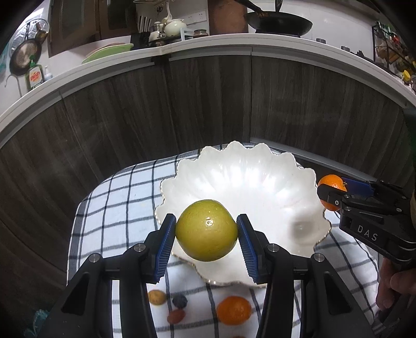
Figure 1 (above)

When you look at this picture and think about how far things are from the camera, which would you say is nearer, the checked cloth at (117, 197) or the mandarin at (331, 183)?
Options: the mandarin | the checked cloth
the mandarin
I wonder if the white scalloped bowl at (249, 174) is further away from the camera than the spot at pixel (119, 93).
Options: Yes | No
No
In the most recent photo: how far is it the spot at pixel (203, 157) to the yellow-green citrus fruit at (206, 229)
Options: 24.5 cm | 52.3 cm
24.5 cm
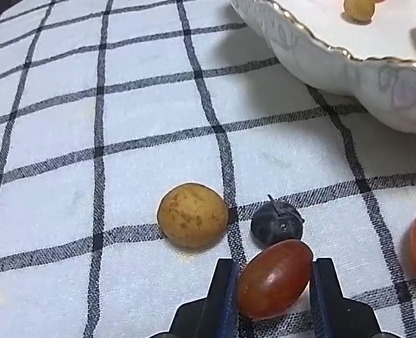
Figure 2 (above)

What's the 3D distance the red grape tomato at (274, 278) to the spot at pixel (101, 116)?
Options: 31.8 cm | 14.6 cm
14.6 cm
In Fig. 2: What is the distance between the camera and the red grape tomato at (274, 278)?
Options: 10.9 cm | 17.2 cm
10.9 cm
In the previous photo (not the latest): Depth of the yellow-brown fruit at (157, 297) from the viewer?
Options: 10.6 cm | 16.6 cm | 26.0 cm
16.6 cm
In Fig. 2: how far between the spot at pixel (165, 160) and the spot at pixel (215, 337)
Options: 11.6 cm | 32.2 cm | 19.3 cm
11.6 cm
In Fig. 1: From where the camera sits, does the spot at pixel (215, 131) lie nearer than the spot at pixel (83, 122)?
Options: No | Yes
No
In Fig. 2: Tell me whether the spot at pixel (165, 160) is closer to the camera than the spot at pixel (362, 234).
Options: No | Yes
No
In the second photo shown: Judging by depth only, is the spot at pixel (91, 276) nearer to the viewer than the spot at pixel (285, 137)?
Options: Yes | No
Yes
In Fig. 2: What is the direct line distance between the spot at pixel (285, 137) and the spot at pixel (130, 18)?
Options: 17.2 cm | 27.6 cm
17.2 cm
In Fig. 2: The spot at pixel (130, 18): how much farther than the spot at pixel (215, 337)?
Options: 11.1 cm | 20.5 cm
20.5 cm
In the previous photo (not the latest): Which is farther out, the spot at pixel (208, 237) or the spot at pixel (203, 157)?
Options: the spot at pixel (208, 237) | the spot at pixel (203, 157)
the spot at pixel (203, 157)
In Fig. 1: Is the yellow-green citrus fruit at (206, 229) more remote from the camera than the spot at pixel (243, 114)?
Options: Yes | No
No
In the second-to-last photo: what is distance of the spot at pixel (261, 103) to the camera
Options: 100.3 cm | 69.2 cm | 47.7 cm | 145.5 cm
47.7 cm
